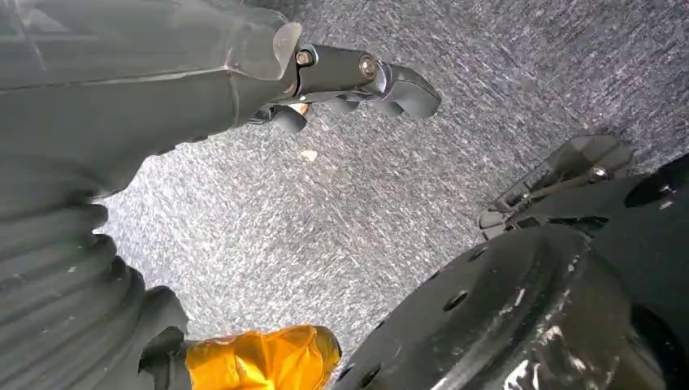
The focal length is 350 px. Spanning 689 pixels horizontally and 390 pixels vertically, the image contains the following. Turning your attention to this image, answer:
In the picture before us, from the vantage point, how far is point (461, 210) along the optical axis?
2.019ft

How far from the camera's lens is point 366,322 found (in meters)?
0.74

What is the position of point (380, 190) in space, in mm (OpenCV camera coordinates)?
(58, -12, 673)

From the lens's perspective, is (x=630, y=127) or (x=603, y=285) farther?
(x=630, y=127)

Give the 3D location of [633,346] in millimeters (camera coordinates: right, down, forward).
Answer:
(64, 34, 78)

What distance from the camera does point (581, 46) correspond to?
0.50m

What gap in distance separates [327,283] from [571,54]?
60.7 cm

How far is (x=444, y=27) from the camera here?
1.874ft

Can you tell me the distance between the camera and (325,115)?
693mm

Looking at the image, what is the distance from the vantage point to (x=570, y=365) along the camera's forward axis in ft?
0.23

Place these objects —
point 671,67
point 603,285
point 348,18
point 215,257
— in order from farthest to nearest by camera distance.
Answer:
point 215,257 > point 348,18 > point 671,67 > point 603,285

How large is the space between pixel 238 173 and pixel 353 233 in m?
0.31

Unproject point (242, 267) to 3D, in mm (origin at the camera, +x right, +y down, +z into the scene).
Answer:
(-268, 176, 861)

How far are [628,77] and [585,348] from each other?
1.864 ft

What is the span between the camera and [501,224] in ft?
1.91

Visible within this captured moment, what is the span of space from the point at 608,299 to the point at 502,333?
0.092 ft

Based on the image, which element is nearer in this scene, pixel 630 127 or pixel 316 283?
pixel 630 127

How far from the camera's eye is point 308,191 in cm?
74.2

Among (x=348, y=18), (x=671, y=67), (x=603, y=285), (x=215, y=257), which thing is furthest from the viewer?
(x=215, y=257)

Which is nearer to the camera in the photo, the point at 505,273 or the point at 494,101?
the point at 505,273

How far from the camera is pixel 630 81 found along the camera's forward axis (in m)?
0.48

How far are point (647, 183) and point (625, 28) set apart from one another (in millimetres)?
398
